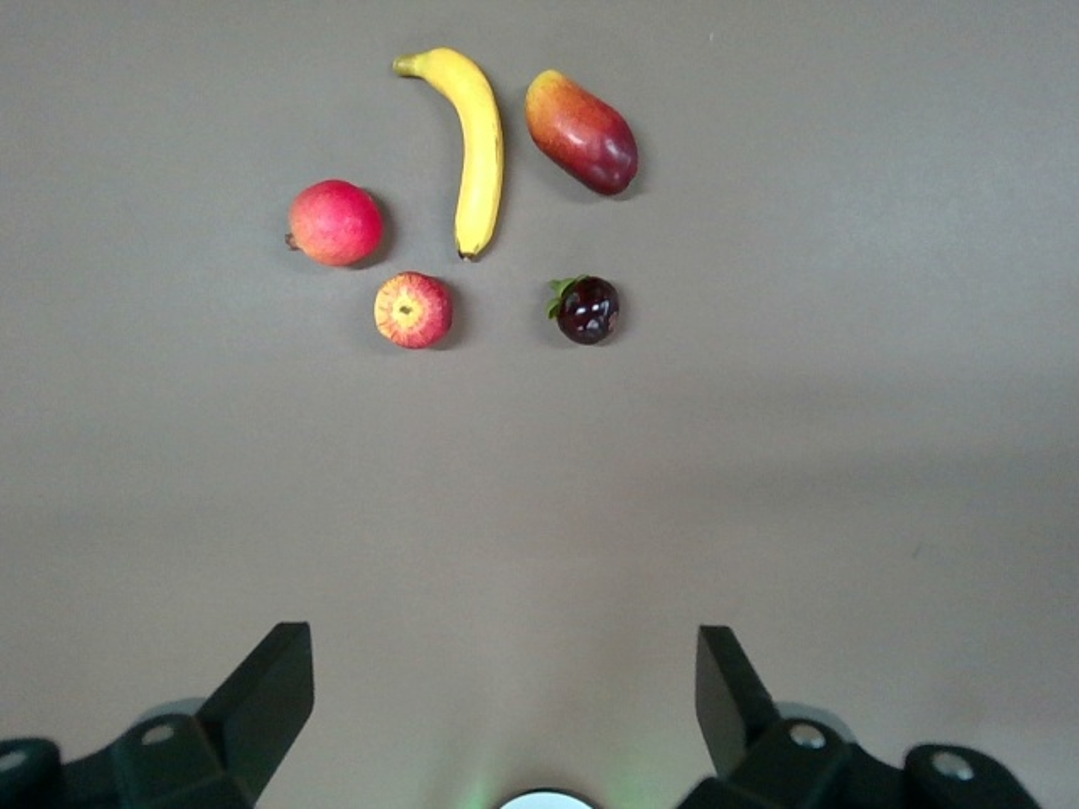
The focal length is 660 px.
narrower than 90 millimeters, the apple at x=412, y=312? yes
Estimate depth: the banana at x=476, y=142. Roughly 57.0 centimeters.
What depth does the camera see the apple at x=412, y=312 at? I'd say 57.3 centimeters.
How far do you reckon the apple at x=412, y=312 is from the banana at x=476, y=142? ~15.9 centimeters
